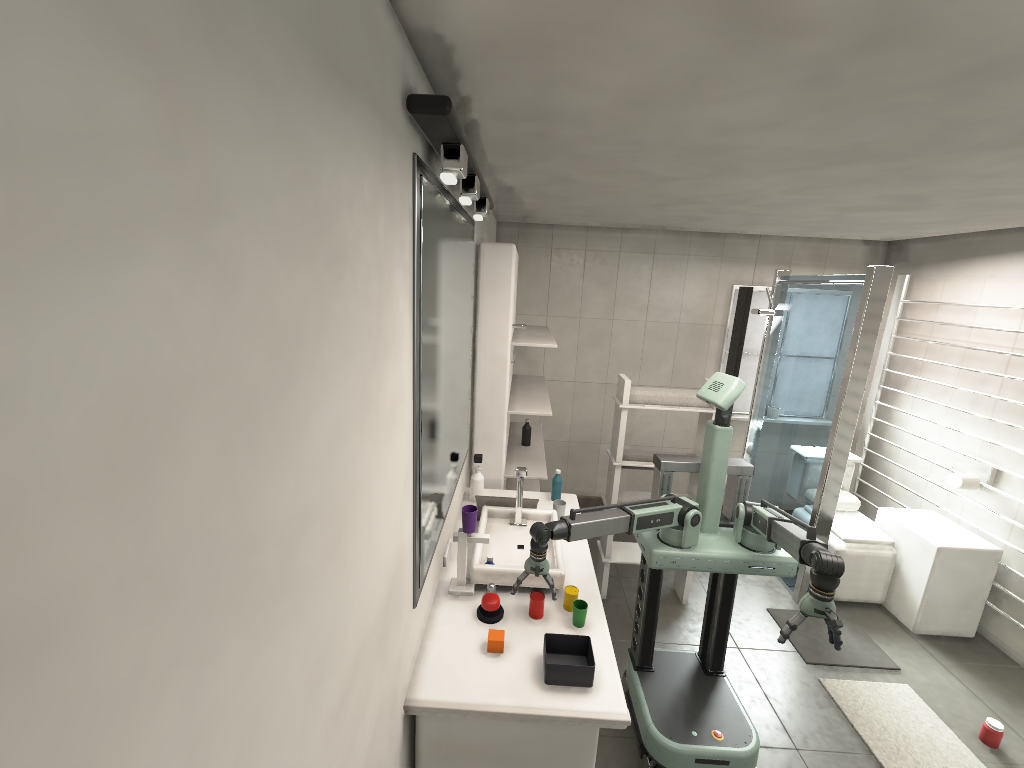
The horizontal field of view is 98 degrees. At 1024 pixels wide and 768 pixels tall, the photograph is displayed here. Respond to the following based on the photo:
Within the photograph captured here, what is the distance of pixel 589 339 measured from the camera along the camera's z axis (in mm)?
4097

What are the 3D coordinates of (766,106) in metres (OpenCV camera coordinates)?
(0.687, -0.749, 1.196)

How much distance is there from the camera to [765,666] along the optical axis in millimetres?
2576

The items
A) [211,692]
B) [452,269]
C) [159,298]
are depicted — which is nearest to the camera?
[159,298]

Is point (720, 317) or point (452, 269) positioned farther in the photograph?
point (720, 317)

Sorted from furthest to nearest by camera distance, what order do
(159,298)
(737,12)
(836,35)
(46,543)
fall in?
(836,35), (737,12), (159,298), (46,543)

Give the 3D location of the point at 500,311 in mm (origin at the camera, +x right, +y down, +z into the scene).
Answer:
(-63, -397, 2428)

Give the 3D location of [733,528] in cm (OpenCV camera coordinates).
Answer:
(96.3, 62.8, 192.7)

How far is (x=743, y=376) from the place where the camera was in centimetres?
411.9

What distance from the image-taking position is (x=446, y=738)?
4.430 feet

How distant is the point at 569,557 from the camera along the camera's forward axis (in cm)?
197.5

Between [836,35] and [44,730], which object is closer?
[44,730]

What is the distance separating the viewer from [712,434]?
187.9 centimetres

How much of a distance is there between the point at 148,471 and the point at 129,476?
0.65 inches

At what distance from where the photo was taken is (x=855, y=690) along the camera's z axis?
242.6 centimetres

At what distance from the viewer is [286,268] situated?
0.518 meters

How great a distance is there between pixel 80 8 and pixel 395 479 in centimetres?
89.9

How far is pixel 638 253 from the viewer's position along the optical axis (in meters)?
3.912

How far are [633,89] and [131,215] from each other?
1190mm

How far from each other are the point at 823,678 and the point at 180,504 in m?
3.353

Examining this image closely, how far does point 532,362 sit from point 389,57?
3.378 metres

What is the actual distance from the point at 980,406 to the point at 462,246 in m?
3.635

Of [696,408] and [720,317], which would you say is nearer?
[696,408]
